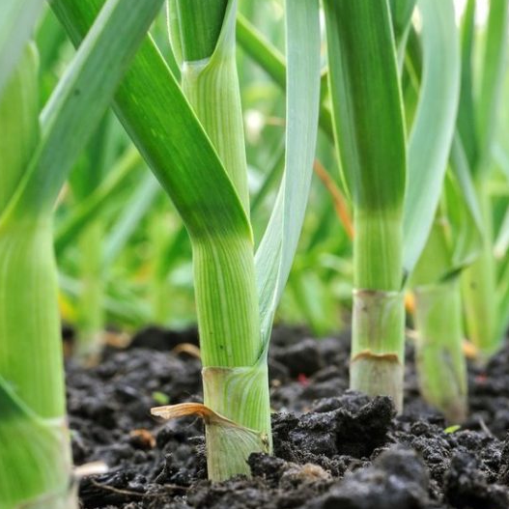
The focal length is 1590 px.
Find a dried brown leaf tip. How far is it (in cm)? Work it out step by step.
Position in the image: (190, 411)
Edges: (151, 408), (238, 424)
Size in pixels = √((238 - 151)² + (424 - 408)²) = 88 px
Physical size ≈ 2.3 cm
Distance from the camera = focal length · physical size / size in pixels = 1590 · 2.3 / 88 = 41.6 cm
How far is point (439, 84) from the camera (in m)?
0.535
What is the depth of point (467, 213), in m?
0.626
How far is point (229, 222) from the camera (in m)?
0.407
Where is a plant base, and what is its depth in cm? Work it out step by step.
Position in the image: (379, 345)
Edges: (376, 291), (398, 411)
Size in pixels = √((398 - 376)² + (411 - 291)²) = 122 px
Physical size ≈ 4.0 cm
Distance from the camera = focal length · physical size / size in pixels = 1590 · 4.0 / 122 = 52.1 cm
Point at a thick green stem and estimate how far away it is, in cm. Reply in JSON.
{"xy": [40, 388], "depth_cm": 34.8}
